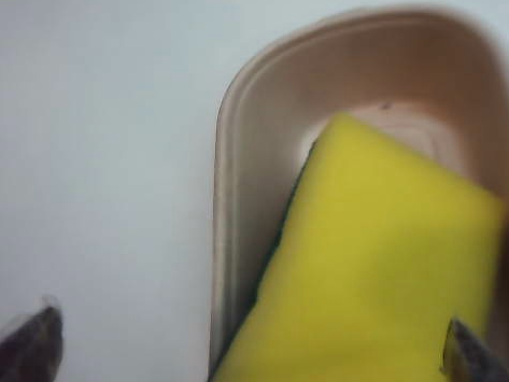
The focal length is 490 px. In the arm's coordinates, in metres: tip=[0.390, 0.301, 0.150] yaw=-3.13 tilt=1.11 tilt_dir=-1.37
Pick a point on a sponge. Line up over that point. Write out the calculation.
Sponge: pixel (378, 263)
Where the gripper would land: (332, 353)
Error right in the image ≈ 0.012 m
Error up in the image ≈ 0.026 m
Image right, in the arm's axes = (cos(yaw), sin(yaw)) = (cos(-3.13), sin(-3.13)) = (-1.000, -0.012)
Image up, in the arm's axes = (-sin(yaw), cos(yaw)) = (0.012, -1.000)
Move = error right × image right + error up × image up = 0.012 × (-1.000, -0.012) + 0.026 × (0.012, -1.000) = (-0.012, -0.026) m
New position = tip + move = (0.390, 0.301) + (-0.012, -0.026) = (0.378, 0.275) m
Length of the move = √((-0.012)² + (-0.026)²) = 0.029 m
Lined up to begin with (within 0.02 m)? 0.029 ≥ 0.02, so no
